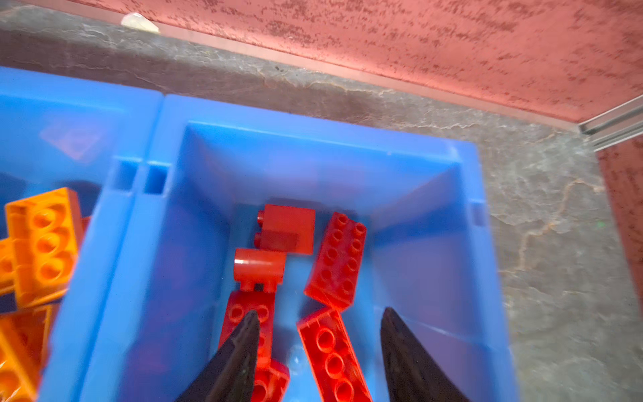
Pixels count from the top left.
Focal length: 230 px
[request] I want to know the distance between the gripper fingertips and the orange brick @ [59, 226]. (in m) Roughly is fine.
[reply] 0.18
